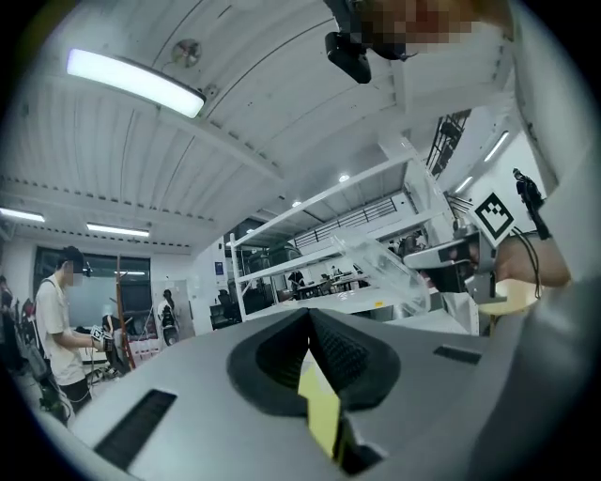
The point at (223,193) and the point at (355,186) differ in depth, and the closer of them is the point at (355,186).
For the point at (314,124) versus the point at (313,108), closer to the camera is the point at (313,108).
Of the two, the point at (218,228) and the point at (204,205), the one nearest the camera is the point at (204,205).
